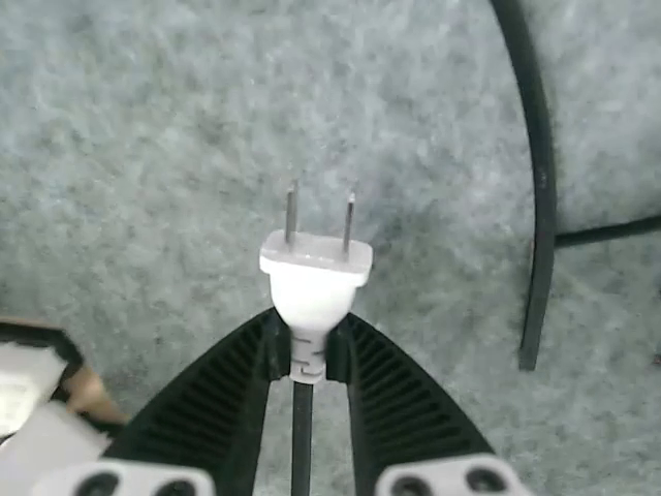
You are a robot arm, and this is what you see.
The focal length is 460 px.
Input: Distance of the white two-prong plug @ <312, 267> relative to the spot at <549, 473> in inches? Use a full sentence.
Output: As the crow flies, the spot at <549, 473> to the white two-prong plug @ <312, 267> is 6.1 in.
Input: What is the Euclidean distance between the spot at <340, 459> and the spot at <117, 392> in inches? Use a full sentence.
Output: A straight line from the spot at <340, 459> to the spot at <117, 392> would be 3.8 in long.
Input: Taking depth into account, what's the distance between the spot at <213, 266> and the spot at <335, 121> in inches? Use a full sentence.
Output: Taking depth into account, the spot at <213, 266> and the spot at <335, 121> are 2.5 in apart.
Input: What's the spatial distance between the spot at <426, 185> and the spot at <333, 146> in inches? Use a full sentence.
Output: The 3D distance between the spot at <426, 185> and the spot at <333, 146> comes to 1.2 in.
